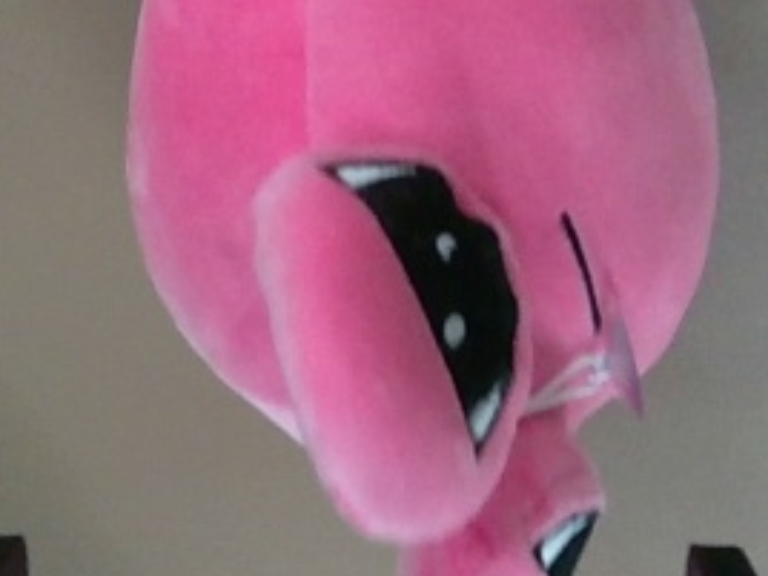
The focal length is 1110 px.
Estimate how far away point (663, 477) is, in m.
0.41
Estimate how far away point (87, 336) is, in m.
0.43
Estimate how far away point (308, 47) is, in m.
0.20
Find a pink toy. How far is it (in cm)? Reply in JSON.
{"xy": [422, 164], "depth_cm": 19.2}
